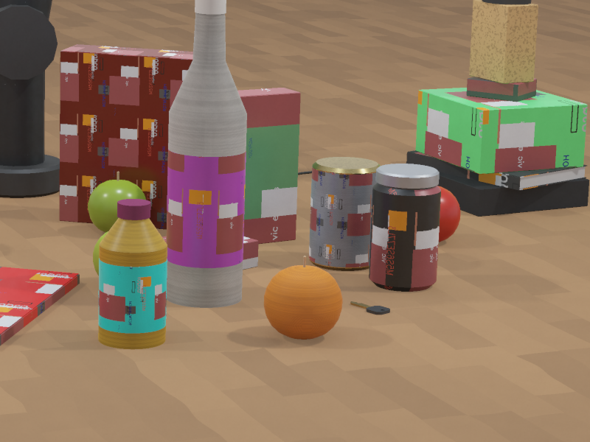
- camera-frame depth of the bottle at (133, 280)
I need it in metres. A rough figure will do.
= 1.7
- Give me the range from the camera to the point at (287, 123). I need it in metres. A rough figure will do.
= 2.1
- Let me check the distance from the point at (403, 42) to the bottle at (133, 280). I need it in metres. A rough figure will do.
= 2.2
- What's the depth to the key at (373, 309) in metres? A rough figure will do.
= 1.9
